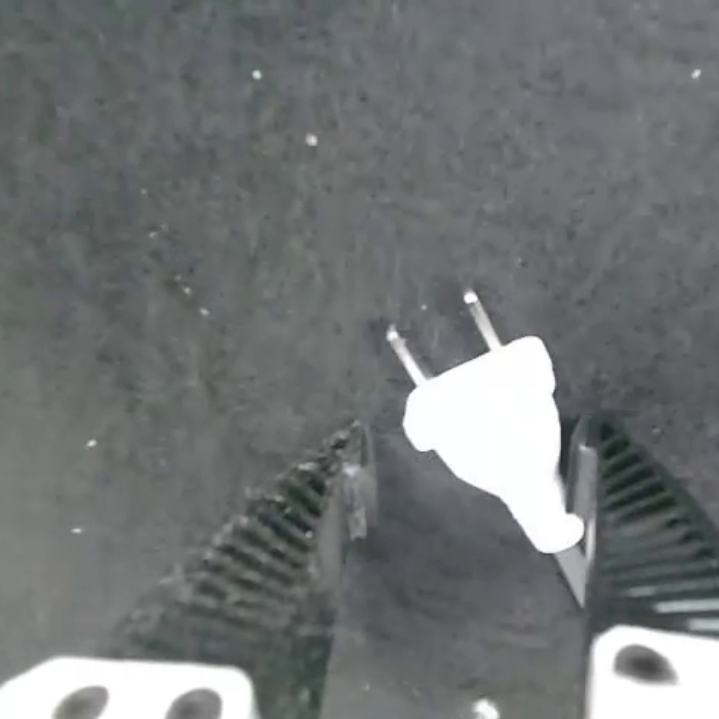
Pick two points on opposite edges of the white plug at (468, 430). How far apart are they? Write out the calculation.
Physical size ≈ 2.6 cm
Endpoints: (411, 441), (557, 413)
Size in the image = √((557 - 411)² + (441 - 413)²) = 149 px
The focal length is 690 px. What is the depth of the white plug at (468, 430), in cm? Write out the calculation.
Distance = focal length × physical size / size in the image = 690 × 2.6 / 149 = 12.0 cm
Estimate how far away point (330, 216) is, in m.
0.103
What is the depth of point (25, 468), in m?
0.129
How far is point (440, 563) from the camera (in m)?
0.134
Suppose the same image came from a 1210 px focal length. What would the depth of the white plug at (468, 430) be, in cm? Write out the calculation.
Distance = focal length × physical size / size in the image = 1210 × 2.6 / 149 = 21.1 cm
